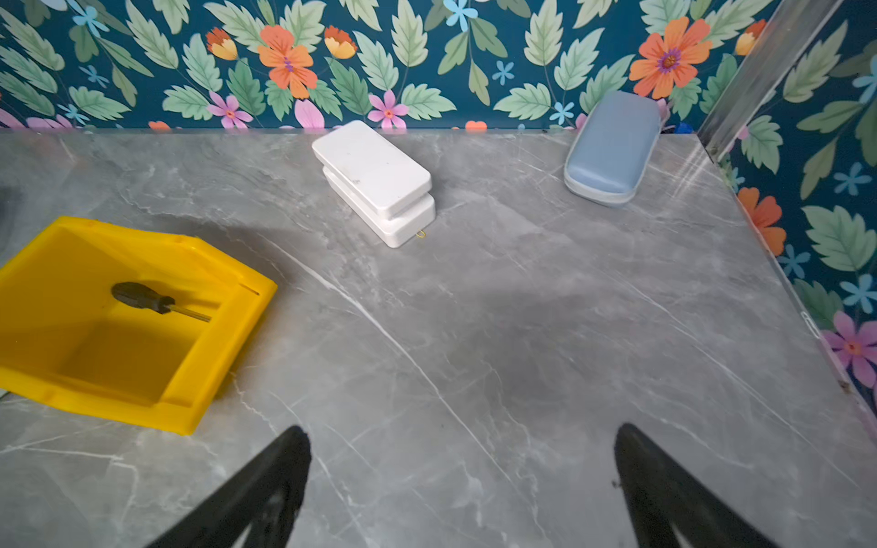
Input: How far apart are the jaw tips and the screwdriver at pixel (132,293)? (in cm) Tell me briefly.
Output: About 35.9 centimetres straight-line.
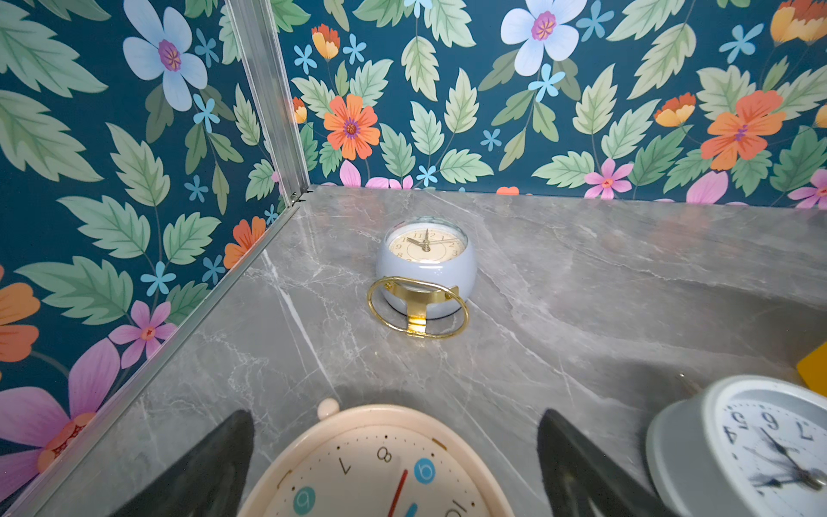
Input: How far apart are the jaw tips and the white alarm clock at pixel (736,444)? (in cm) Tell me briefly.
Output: About 16.9 centimetres straight-line.
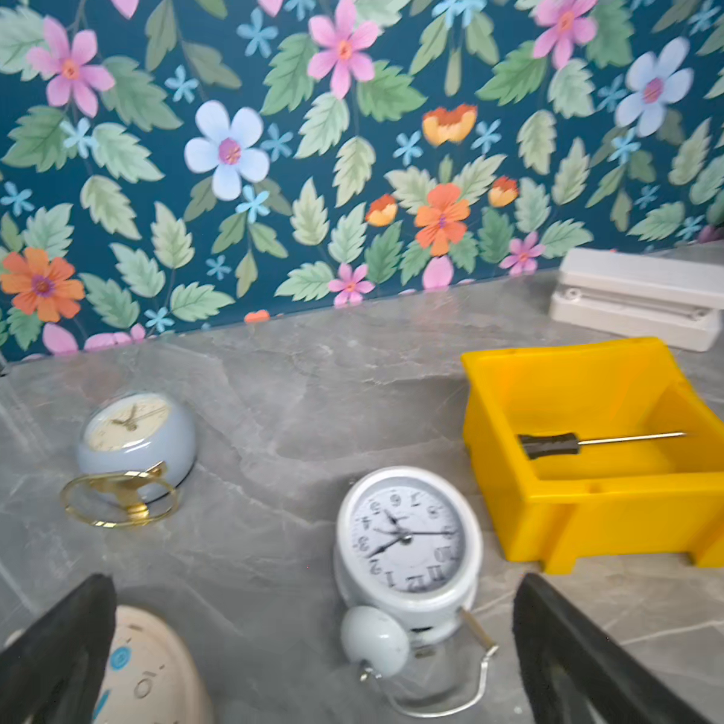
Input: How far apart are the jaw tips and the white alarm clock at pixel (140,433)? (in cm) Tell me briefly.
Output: About 25.7 centimetres straight-line.
